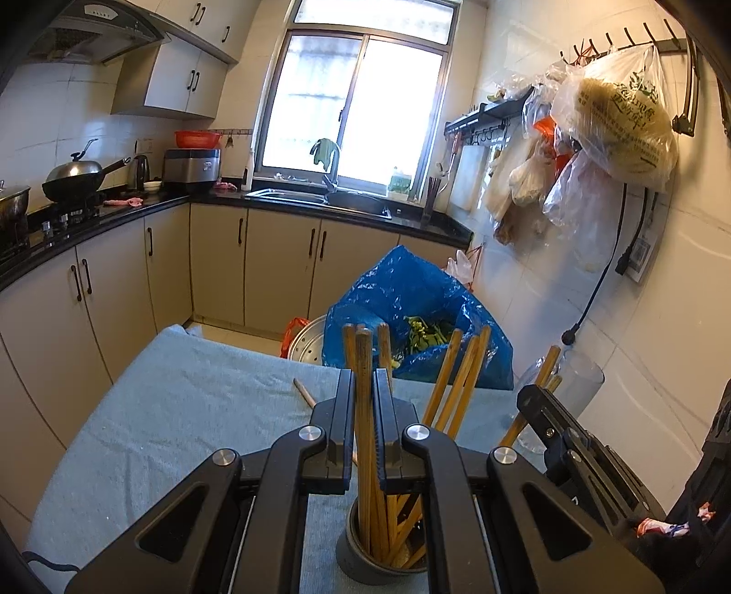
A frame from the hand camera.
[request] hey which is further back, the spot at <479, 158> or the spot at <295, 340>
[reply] spot at <479, 158>
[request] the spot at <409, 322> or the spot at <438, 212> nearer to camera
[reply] spot at <409, 322>
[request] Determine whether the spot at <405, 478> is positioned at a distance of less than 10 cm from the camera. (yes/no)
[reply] yes
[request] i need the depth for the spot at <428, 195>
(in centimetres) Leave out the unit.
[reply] 160.6
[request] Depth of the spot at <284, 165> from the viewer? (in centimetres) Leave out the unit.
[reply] 172.7
